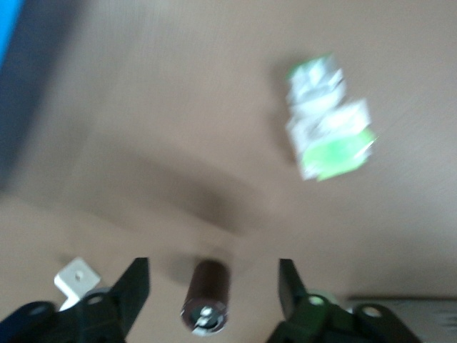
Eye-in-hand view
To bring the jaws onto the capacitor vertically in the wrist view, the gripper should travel 0.02 m down.
